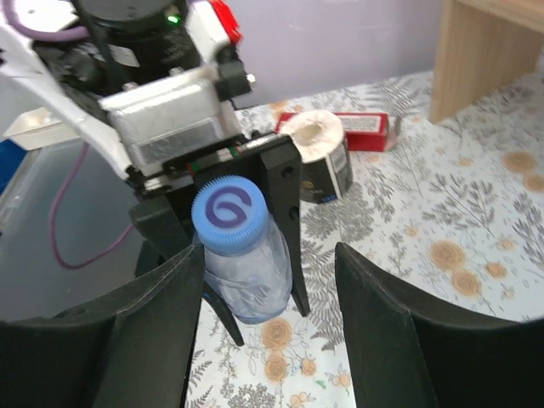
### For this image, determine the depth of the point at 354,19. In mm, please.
Its depth is about 599 mm.

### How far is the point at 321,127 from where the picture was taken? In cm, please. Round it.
I'd estimate 46 cm.

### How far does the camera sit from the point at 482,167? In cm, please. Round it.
Its depth is about 48 cm.

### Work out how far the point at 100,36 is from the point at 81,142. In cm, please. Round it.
About 77 cm apart.

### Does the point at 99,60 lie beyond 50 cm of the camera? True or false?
False.

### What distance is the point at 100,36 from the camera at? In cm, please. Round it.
It's about 18 cm away.

